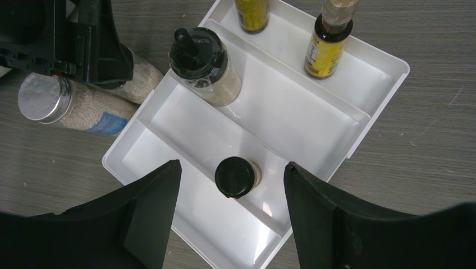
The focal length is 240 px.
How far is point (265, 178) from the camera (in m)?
0.34
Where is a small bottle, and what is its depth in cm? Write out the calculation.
Location: (333, 26)
Edge pixels: (313, 32), (345, 41)
Size in pixels = sqrt((345 - 313)^2 + (41 - 32)^2) = 33 px
Actual size: about 3.3 cm
Depth = focal length * actual size / size in pixels = 240 * 3.3 / 33 = 24.0 cm
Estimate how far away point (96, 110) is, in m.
0.30
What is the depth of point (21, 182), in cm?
42.7
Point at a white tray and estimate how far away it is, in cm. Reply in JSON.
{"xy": [298, 119], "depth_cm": 34.1}
